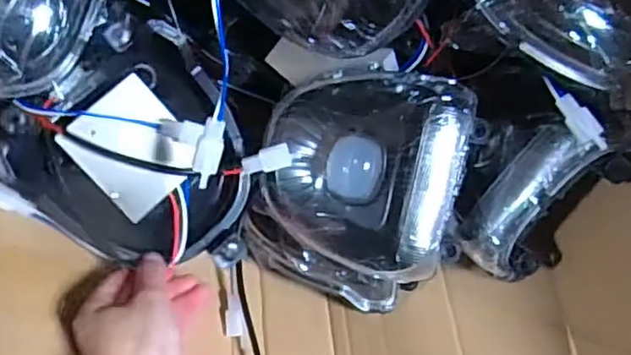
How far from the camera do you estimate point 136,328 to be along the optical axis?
0.34 meters

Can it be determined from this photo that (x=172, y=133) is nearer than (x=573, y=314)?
Yes

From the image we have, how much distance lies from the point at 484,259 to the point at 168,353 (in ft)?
0.68

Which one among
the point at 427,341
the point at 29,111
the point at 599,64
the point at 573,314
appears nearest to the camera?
the point at 599,64

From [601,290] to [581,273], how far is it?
20 mm

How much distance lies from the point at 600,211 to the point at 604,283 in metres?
0.05

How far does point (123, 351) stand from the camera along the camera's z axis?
0.33 meters

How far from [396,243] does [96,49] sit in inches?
9.02

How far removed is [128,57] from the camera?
421 millimetres

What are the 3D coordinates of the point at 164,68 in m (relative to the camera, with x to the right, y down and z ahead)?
(-0.101, -0.073, 0.428)

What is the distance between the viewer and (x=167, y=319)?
351 millimetres

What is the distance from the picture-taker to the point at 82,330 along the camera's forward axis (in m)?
0.36

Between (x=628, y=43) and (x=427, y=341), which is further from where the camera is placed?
(x=427, y=341)

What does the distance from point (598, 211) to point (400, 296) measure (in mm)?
159

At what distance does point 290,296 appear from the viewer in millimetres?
482

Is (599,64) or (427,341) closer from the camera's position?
(599,64)

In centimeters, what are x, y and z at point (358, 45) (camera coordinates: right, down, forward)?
(2.6, -8.0, 38.5)

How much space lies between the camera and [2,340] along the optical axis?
372 mm

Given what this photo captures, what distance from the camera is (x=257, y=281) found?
19.14 inches

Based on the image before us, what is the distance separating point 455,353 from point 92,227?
0.833 feet

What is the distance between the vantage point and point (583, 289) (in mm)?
484

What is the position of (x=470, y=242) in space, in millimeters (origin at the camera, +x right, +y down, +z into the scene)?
(102, 42, 421)

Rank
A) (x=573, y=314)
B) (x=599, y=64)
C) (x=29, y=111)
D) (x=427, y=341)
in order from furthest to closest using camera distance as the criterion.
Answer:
(x=573, y=314) > (x=427, y=341) > (x=29, y=111) > (x=599, y=64)
